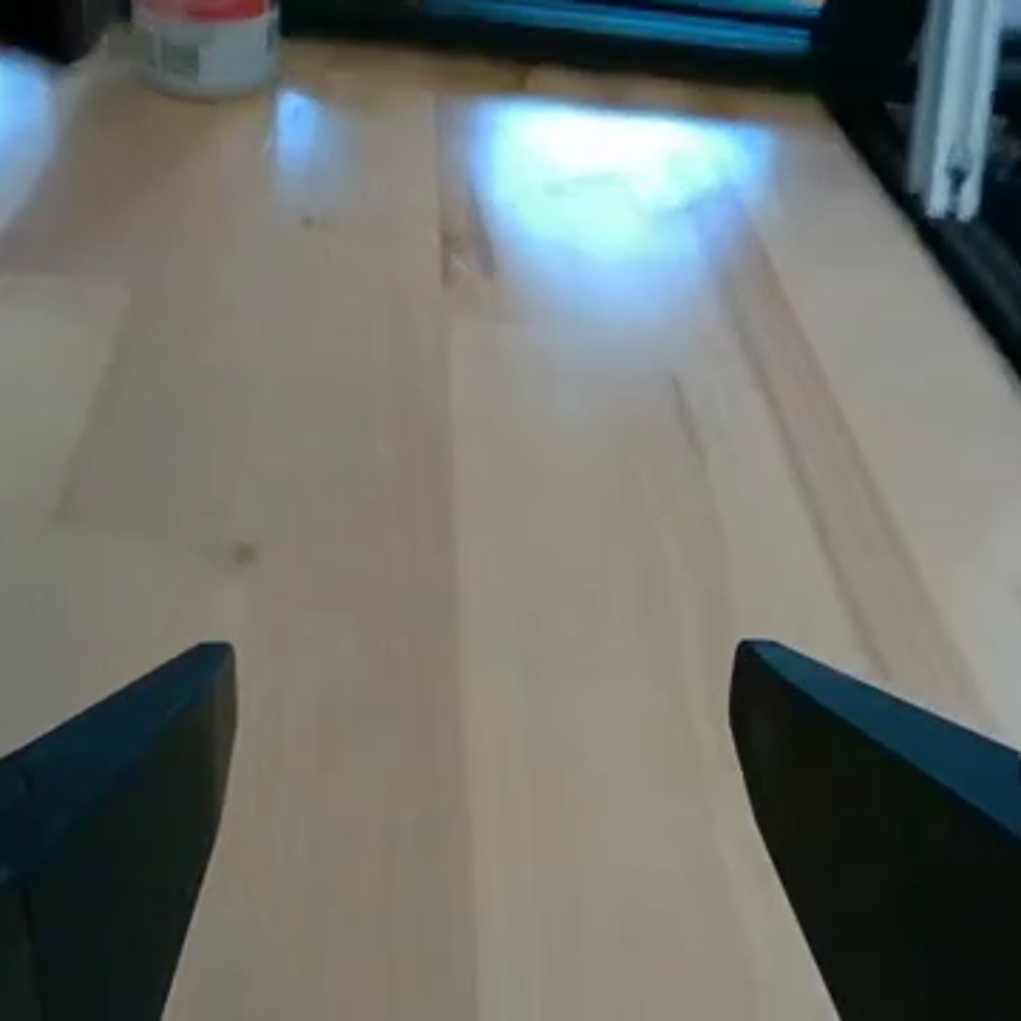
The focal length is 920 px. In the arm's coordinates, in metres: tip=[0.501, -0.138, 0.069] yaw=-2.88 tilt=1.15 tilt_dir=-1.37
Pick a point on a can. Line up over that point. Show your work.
Can: at (205, 41)
Where the gripper would land: (397, 926)
Offset right in the picture ≈ -0.076 m
Offset up in the picture ≈ 0.318 m
Picture right, in the arm's axes = (cos(yaw), sin(yaw)) = (cos(-2.88), sin(-2.88)) = (-0.966, -0.259)
Picture up, in the arm's axes = (-sin(yaw), cos(yaw)) = (0.259, -0.966)
Move = offset right * picture right + offset up * picture up = -0.076 * (-0.966, -0.259) + 0.318 * (0.259, -0.966) = (0.156, -0.288) m
New position = tip + move = (0.501, -0.138) + (0.156, -0.288) = (0.657, -0.426) m
Length of the move = sqrt(0.156^2 + (-0.288)^2) = 0.328 m
Already lined up (within 0.02 m)? 0.328 >= 0.02, so no
